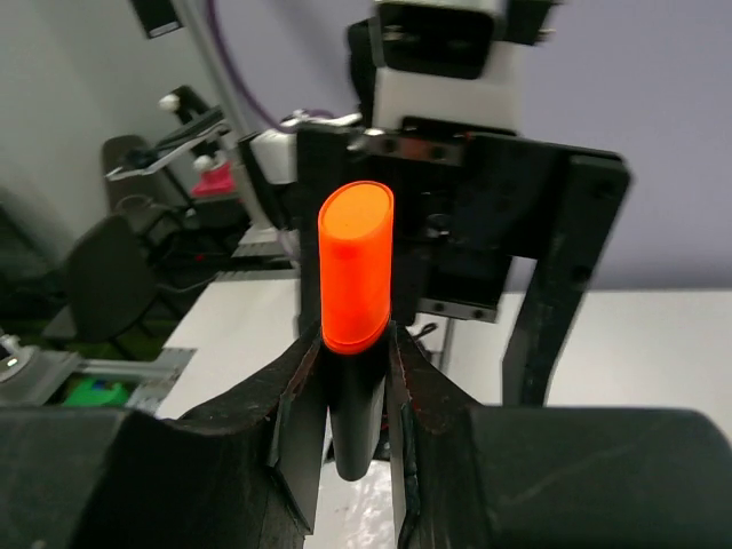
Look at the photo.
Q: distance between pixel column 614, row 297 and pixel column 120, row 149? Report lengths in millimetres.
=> approximately 2599 mm
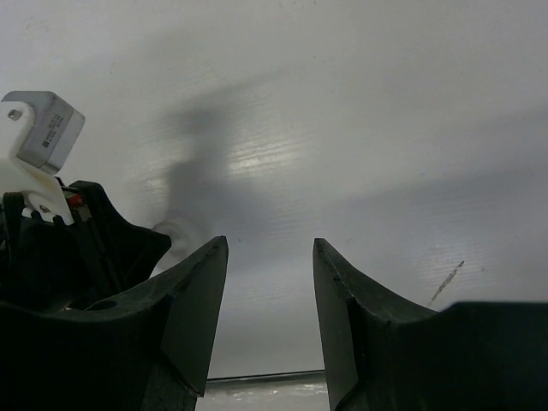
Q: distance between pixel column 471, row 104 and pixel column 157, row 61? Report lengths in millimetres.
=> approximately 269 mm
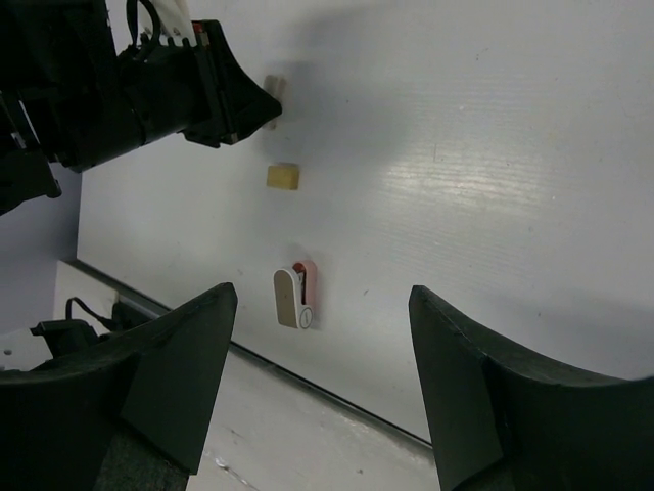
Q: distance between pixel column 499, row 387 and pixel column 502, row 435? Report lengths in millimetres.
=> approximately 8 mm
